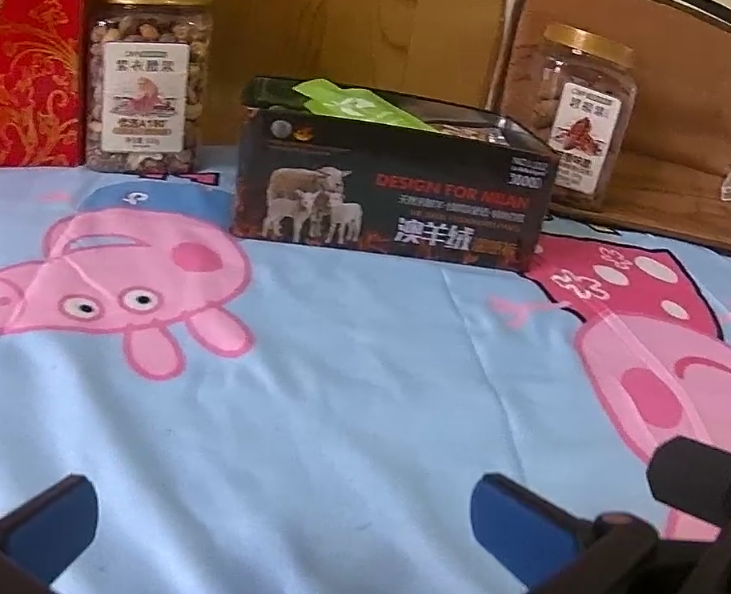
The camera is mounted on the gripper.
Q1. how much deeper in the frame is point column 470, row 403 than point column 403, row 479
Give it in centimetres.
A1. 4.4 cm.

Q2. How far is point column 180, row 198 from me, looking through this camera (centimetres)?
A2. 39.3 cm.

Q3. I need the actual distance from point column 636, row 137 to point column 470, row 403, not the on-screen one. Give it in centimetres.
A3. 50.0 cm.

